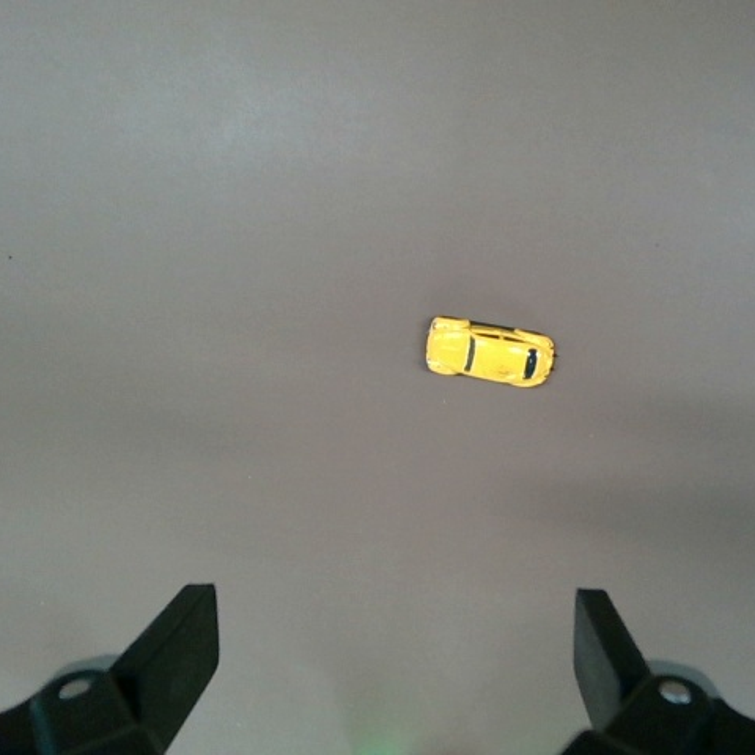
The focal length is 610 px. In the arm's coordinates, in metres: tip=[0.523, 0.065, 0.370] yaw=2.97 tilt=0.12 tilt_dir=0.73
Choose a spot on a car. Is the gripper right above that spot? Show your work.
Car: pixel (488, 354)
Going straight down, the gripper lands at: (455, 363)
Gap right in the picture ~ 0.027 m
Gap up in the picture ~ 0.008 m
Picture right, in the arm's axes = (cos(yaw), sin(yaw)) = (cos(2.97), sin(2.97)) = (-0.985, 0.171)
Picture up, in the arm's axes = (-sin(yaw), cos(yaw)) = (-0.171, -0.985)
Move = gap right * picture right + gap up * picture up = 0.027 * (-0.985, 0.171) + 0.008 * (-0.171, -0.985) = (-0.028, -0.003) m
Target = tip + move = (0.523, 0.065) + (-0.028, -0.003) = (0.495, 0.062) m
Distance to move = sqrt((-0.028)**2 + (-0.003)**2) = 0.028 m
Lined up (within 0.02 m)? 0.028 >= 0.02, so no
